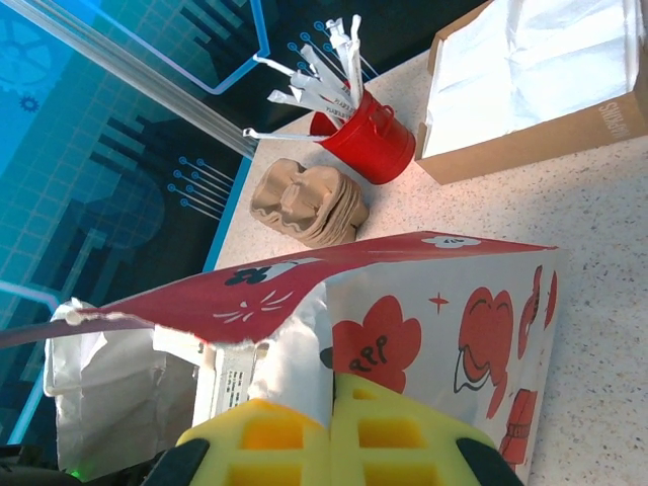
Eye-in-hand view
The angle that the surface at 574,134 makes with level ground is 88°.
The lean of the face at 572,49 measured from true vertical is 86°.
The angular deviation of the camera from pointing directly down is 55°.
